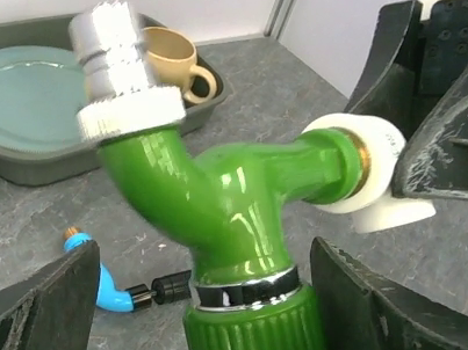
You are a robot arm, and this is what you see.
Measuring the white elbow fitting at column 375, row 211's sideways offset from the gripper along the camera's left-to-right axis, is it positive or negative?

positive

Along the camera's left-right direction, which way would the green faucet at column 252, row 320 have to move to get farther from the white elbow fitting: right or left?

left

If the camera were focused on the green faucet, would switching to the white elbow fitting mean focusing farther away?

yes

